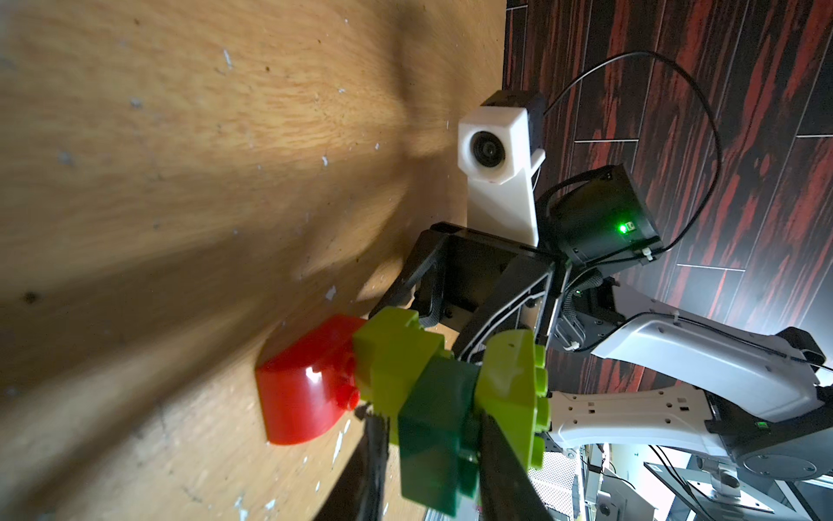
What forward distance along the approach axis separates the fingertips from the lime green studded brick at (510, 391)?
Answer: About 1.2 cm.
